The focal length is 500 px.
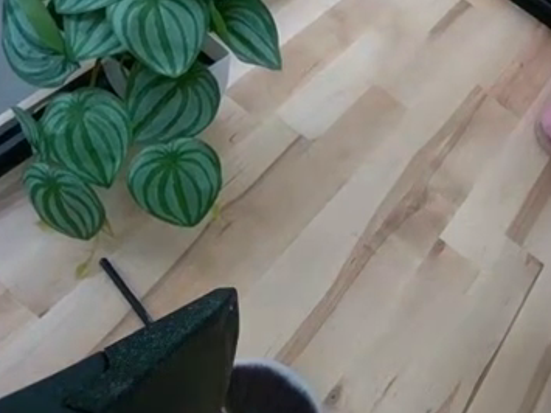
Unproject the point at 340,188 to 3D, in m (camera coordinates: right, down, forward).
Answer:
(0.054, -0.015, 0.409)

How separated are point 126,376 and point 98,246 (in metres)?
0.312

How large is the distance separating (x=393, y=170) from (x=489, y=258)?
0.110 m

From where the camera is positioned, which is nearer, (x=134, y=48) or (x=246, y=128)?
(x=134, y=48)

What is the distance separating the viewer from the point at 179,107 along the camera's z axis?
13.29 inches

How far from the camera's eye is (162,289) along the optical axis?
14.05 inches

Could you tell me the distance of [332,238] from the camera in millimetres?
389

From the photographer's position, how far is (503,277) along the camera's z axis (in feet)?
1.276

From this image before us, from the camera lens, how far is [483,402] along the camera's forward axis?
0.342m

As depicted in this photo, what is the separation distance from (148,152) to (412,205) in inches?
8.49

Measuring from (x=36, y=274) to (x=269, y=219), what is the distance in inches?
6.24

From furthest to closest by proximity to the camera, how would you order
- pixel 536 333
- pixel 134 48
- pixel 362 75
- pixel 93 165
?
pixel 362 75 > pixel 536 333 > pixel 93 165 > pixel 134 48

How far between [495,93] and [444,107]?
65mm

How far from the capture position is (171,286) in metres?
0.359

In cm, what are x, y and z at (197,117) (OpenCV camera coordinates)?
(-4.9, -5.8, 34.3)

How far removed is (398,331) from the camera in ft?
1.180

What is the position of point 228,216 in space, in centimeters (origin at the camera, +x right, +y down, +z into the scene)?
(-3.3, 0.8, 38.8)

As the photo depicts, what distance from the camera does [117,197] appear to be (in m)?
0.384

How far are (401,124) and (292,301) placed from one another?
19.5 centimetres

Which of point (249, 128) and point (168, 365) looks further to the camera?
point (249, 128)

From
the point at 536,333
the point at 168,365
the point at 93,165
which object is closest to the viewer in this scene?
the point at 168,365

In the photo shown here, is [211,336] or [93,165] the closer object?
[211,336]

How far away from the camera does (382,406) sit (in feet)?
1.100
